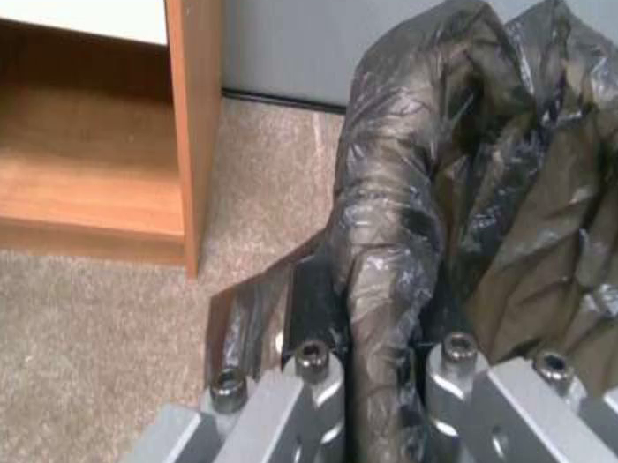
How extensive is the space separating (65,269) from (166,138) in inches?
7.84

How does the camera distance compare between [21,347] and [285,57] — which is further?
[285,57]

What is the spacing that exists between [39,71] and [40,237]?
224mm

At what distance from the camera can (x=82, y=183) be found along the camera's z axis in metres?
0.60

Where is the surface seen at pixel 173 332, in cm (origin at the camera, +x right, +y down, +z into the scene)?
(-18.0, 10.1, 58.7)

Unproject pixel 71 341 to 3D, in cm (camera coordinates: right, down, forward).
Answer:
(-30.0, 10.5, 55.9)

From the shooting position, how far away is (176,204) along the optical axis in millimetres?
612

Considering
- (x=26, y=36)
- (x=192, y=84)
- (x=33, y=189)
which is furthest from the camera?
(x=26, y=36)

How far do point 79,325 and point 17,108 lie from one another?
0.27 metres

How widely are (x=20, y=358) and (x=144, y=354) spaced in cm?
14.2

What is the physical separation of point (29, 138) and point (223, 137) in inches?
11.44

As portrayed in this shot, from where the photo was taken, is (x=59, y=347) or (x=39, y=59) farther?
(x=39, y=59)

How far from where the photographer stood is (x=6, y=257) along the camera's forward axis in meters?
0.61

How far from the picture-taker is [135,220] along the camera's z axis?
1.932ft

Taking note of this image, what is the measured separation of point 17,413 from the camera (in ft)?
1.66

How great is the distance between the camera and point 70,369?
0.54m

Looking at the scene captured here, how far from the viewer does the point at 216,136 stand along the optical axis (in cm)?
78.5

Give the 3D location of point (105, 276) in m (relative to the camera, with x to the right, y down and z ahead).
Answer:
(-0.285, 0.048, 0.622)

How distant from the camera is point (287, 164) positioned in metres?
0.77

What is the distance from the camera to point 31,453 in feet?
1.60

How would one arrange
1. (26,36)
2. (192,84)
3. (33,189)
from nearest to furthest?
(192,84) < (33,189) < (26,36)

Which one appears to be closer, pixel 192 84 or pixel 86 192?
pixel 192 84

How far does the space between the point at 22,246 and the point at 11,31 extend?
30.3 centimetres
